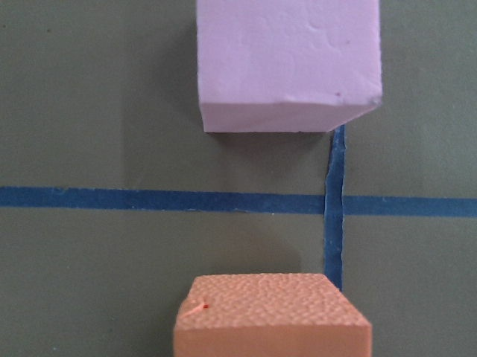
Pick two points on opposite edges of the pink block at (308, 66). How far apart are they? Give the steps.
True span: about 6.2 cm
Endpoints: (197, 66), (381, 66)
Apparent span = 381 - 197 = 184 px
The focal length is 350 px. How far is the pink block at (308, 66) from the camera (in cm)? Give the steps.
Depth = focal length * true span / apparent span = 350 * 6.2 / 184 = 11.8 cm
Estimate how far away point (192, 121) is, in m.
0.17
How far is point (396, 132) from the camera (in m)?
0.18
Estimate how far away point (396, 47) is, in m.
0.18
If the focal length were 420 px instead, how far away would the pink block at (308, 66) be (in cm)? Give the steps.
Depth = focal length * true span / apparent span = 420 * 6.2 / 184 = 14.2 cm
